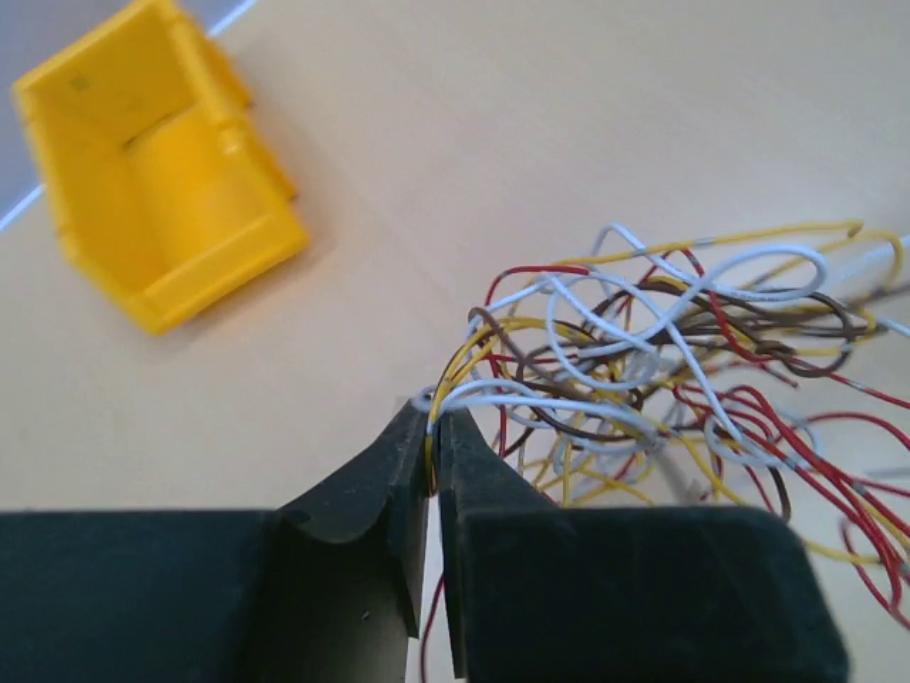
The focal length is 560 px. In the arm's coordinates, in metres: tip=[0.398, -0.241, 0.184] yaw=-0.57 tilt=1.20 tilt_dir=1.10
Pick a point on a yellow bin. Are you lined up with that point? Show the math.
Yellow bin: at (168, 195)
Where the gripper would land, going straight down: (437, 410)
Offset right in the picture ≈ -0.247 m
Offset up in the picture ≈ 0.196 m
Picture right, in the arm's axes = (cos(yaw), sin(yaw)) = (cos(-0.57), sin(-0.57)) = (0.842, -0.540)
Picture up, in the arm's axes = (-sin(yaw), cos(yaw)) = (0.540, 0.842)
Move = offset right × picture right + offset up × picture up = -0.247 × (0.842, -0.540) + 0.196 × (0.540, 0.842) = (-0.102, 0.298) m
New position = tip + move = (0.398, -0.241) + (-0.102, 0.298) = (0.296, 0.057) m
Length of the move = √((-0.102)² + 0.298²) = 0.315 m
Lined up (within 0.02 m)? 0.315 ≥ 0.02, so no
